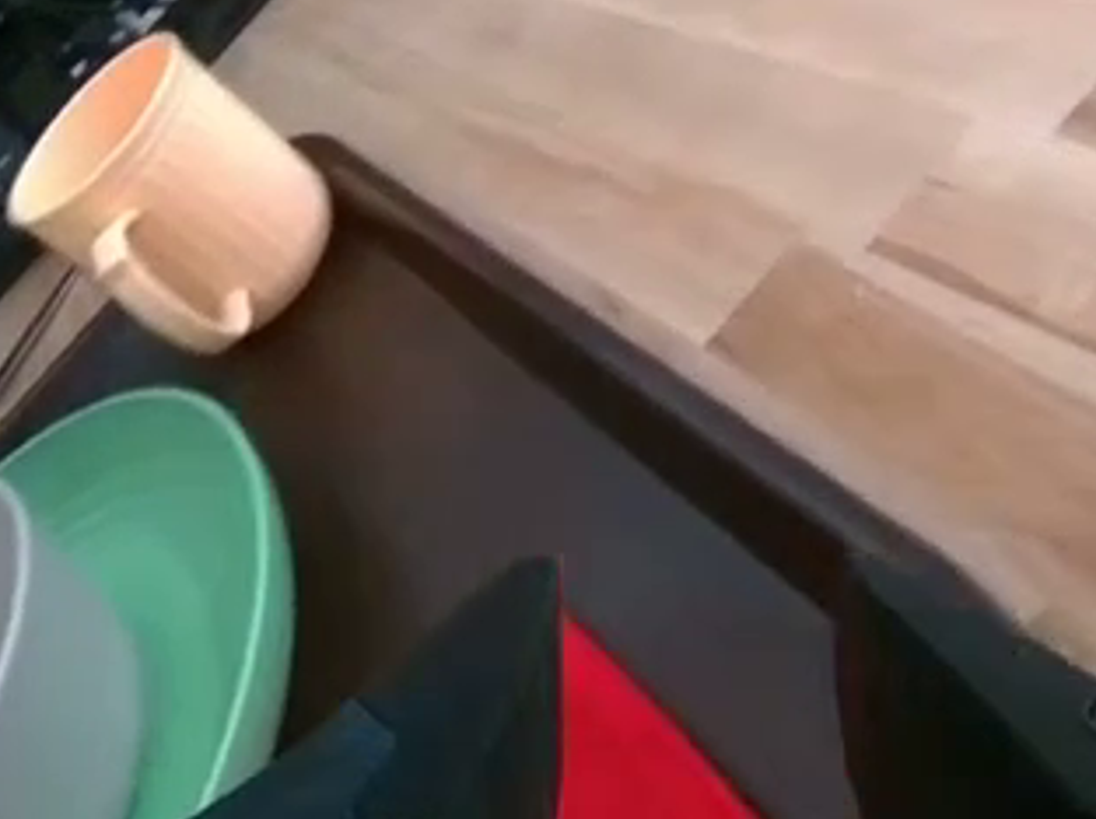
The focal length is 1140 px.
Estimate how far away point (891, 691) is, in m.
0.086
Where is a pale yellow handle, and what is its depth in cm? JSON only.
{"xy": [201, 330], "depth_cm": 39.0}
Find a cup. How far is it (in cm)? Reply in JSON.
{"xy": [169, 194], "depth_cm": 38.7}
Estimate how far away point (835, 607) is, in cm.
23.0
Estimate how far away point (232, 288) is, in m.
0.413
